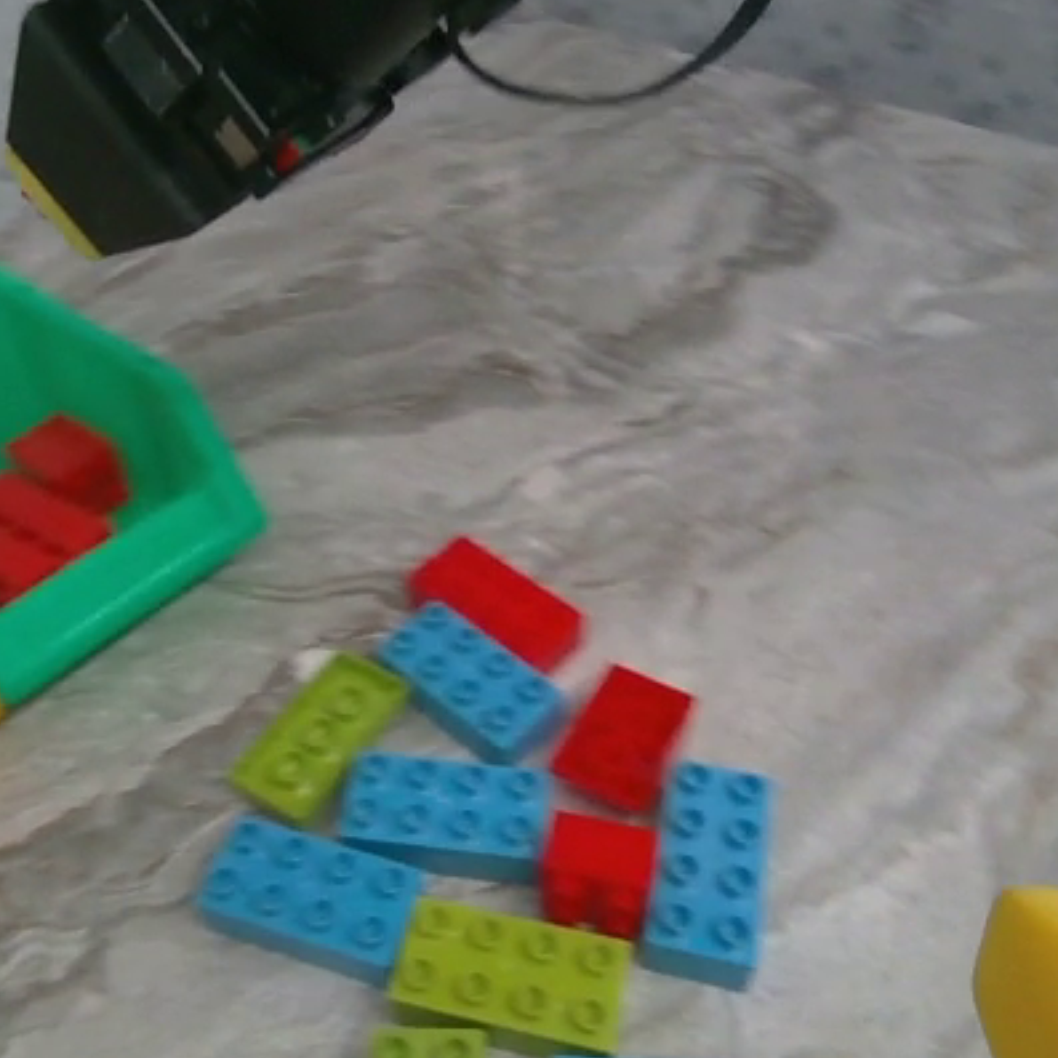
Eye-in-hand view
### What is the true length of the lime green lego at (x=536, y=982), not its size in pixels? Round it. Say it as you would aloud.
six centimetres

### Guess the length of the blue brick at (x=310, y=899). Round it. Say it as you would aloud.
six centimetres

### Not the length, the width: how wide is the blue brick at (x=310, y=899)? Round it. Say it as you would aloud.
four centimetres

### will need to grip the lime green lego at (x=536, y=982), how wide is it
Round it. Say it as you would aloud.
three centimetres

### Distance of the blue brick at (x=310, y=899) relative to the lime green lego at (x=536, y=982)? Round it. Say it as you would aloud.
seven centimetres

